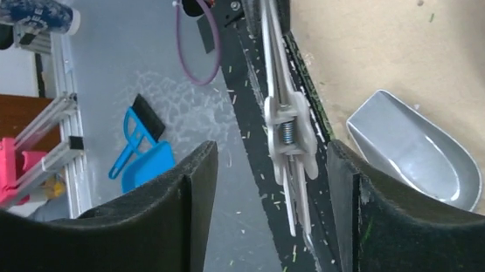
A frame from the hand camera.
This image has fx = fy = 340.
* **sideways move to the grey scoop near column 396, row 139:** right 12.5 centimetres
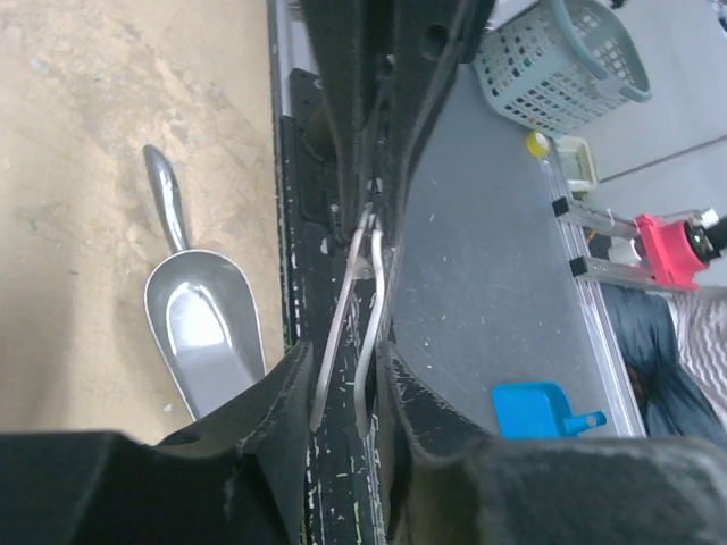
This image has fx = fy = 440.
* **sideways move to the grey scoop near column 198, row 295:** left 13.2 centimetres
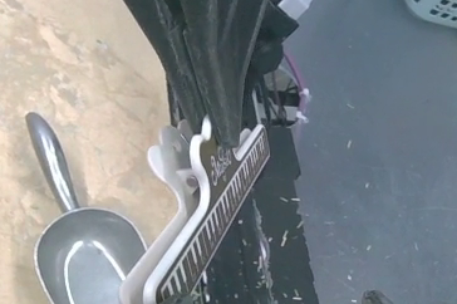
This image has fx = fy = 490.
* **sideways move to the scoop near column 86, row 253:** left 17.1 centimetres
